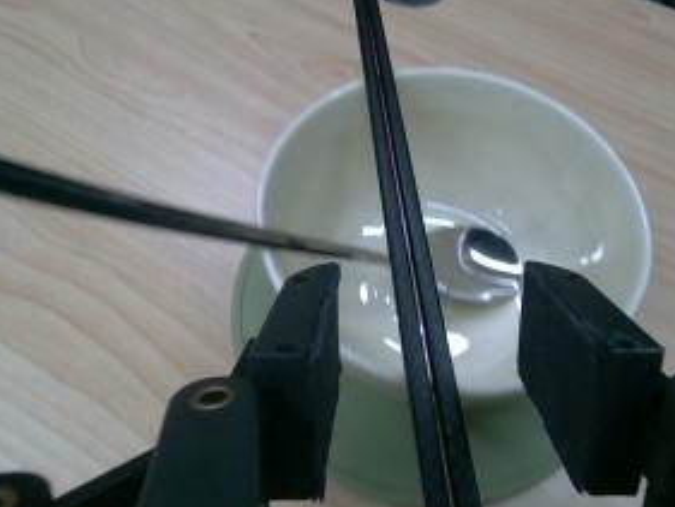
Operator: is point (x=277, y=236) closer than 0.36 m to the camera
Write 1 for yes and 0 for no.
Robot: 1
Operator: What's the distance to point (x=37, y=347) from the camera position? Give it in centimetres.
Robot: 21.3 cm
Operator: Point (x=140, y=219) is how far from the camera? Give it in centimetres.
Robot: 12.6 cm
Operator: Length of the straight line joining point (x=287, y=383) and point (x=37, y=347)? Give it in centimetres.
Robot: 17.9 cm
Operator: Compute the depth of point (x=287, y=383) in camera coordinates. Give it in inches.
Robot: 2.8 in
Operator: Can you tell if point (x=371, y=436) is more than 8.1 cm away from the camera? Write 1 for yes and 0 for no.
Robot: 1
